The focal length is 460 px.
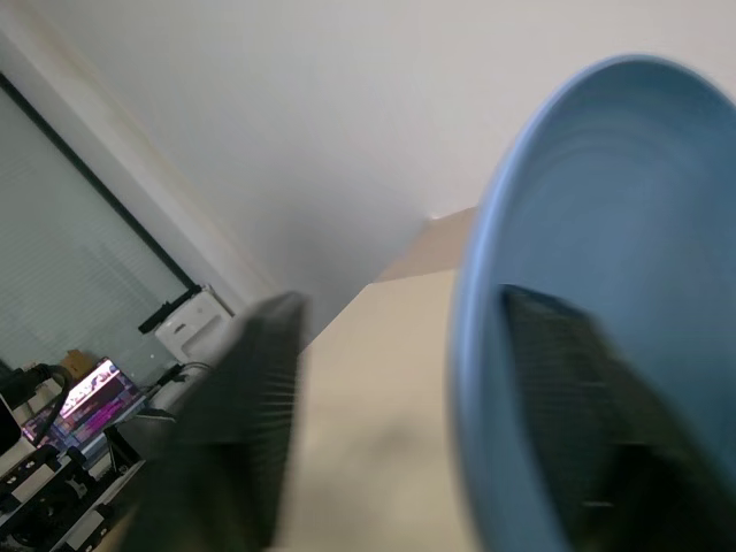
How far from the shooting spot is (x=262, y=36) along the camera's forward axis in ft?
2.726

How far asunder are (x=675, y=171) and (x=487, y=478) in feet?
0.427

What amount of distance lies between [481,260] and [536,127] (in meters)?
0.032

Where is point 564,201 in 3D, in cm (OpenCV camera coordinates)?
(5.9, -2.1, 12.9)

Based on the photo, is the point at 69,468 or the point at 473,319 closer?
the point at 473,319

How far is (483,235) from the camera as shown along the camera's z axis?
90 millimetres

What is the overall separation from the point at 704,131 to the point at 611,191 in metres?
0.039

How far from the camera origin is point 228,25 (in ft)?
2.830

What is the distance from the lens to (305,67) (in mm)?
821

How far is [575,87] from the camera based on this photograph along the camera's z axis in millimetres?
109

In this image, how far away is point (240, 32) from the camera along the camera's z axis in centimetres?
85.6

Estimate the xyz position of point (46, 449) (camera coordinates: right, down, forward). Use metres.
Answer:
(-0.152, 0.085, 0.215)

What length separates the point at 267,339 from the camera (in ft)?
0.255

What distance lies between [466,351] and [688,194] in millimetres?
122

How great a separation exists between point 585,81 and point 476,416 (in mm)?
87

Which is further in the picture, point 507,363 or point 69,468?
point 69,468

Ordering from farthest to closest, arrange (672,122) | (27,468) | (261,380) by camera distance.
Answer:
(27,468), (672,122), (261,380)

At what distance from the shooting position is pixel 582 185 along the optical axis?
0.433ft

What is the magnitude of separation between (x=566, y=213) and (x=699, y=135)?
2.37 inches

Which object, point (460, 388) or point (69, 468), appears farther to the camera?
point (69, 468)

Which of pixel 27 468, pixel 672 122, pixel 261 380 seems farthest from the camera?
pixel 27 468

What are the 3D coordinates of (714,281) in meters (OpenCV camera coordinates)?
(0.125, 0.003, 0.156)

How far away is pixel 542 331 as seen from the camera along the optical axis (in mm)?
79
